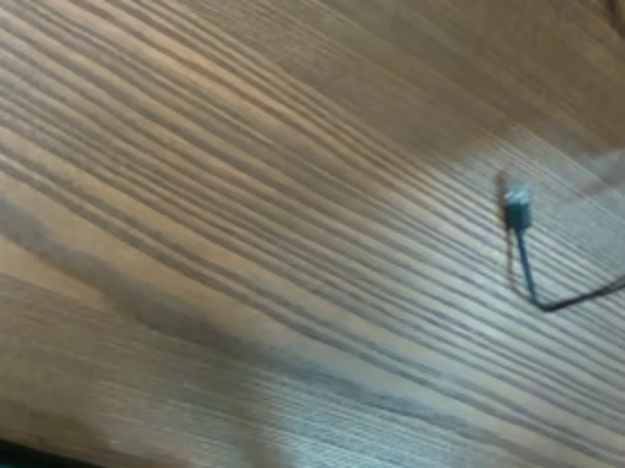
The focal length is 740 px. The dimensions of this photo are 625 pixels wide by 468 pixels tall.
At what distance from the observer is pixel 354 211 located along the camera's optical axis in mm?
402

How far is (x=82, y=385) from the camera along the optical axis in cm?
38.1

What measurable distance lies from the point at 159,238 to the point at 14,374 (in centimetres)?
9.9

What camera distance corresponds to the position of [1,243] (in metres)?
0.35

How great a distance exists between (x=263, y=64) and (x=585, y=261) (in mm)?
243

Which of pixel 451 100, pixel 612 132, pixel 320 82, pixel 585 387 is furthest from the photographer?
pixel 585 387

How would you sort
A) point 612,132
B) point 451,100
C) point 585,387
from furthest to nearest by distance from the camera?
point 585,387, point 612,132, point 451,100

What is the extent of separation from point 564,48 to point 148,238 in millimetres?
255

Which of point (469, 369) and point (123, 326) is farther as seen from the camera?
point (469, 369)

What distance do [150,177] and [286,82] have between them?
82mm

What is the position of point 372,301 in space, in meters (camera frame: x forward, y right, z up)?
(0.422, 0.035, -0.039)

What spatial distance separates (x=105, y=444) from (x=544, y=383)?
0.28 m

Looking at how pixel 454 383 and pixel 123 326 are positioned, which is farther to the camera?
pixel 454 383

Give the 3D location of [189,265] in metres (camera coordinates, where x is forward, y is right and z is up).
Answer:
(0.381, -0.063, -0.016)

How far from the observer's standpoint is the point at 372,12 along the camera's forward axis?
374 mm

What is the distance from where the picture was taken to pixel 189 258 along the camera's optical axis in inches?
14.94

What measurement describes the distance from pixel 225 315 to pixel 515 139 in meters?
0.19

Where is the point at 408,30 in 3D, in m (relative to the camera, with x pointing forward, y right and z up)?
(0.383, 0.050, 0.106)

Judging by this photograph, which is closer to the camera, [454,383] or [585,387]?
[454,383]

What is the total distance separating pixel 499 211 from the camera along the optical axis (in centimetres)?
43.2

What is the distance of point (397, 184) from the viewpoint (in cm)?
40.6

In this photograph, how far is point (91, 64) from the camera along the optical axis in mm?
338

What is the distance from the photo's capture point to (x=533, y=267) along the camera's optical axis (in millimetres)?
452
